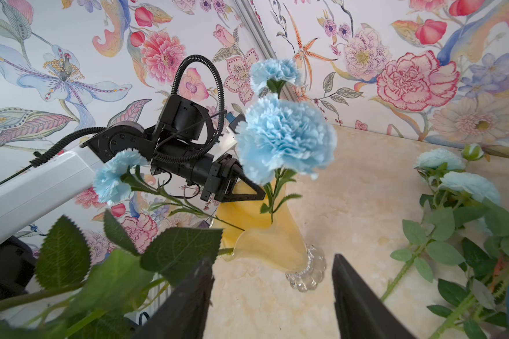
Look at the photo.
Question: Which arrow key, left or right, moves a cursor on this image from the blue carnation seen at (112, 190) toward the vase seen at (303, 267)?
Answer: right

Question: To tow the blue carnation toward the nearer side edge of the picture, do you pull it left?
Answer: yes

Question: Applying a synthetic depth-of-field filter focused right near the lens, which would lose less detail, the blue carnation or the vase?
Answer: the blue carnation

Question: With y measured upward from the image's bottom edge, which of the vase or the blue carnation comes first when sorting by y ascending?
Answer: the vase

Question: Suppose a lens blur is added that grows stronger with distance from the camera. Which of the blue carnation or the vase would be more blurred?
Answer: the vase

